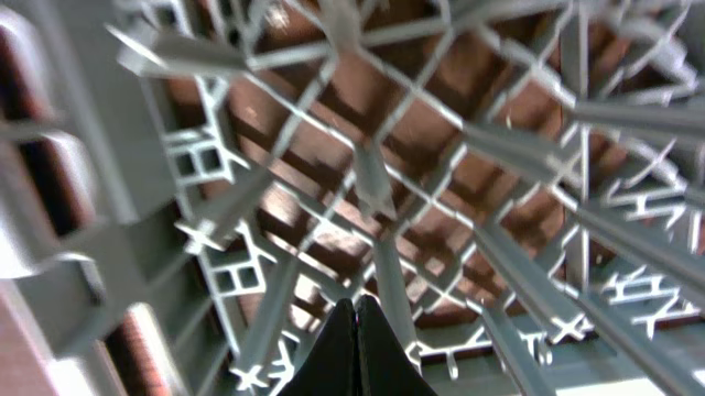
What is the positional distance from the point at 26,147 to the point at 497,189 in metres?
0.252

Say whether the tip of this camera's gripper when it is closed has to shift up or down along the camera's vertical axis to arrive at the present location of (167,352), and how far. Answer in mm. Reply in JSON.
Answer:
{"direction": "down", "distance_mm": 33}

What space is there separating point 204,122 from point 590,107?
184 mm

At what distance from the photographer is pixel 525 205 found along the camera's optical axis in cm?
19.7

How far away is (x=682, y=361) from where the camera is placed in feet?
0.654

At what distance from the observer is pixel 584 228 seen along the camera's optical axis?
0.590ft

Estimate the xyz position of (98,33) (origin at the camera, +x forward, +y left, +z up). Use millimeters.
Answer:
(144, 102, 66)

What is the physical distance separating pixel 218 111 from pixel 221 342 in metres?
0.133

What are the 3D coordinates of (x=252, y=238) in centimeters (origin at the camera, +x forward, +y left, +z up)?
(19.0, 5.1, -2.2)

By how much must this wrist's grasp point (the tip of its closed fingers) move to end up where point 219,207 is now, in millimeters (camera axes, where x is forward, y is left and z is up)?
(22, 42, 31)

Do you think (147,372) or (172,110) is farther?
(147,372)

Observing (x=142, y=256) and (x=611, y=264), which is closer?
(x=142, y=256)

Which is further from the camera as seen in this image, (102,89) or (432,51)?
(432,51)

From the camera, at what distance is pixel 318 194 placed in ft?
0.633

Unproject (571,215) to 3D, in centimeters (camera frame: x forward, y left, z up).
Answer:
(18.4, -11.5, -1.0)

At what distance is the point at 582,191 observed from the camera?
7.12 inches

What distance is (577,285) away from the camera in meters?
0.195

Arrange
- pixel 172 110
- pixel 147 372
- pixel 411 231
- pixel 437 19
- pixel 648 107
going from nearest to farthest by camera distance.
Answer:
pixel 648 107, pixel 437 19, pixel 172 110, pixel 411 231, pixel 147 372

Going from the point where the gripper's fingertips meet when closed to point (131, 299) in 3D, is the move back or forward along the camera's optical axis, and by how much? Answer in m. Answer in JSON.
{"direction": "forward", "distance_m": 0.044}

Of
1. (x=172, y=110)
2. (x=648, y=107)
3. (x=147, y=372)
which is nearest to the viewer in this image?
(x=648, y=107)

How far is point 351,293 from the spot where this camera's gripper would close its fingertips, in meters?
0.109

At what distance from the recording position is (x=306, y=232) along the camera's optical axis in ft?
0.669

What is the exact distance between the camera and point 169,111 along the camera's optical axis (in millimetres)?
177

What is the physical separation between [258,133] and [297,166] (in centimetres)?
2.6

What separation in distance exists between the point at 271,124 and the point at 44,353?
12.5cm

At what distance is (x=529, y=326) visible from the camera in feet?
0.682

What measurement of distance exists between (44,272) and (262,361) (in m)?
0.075
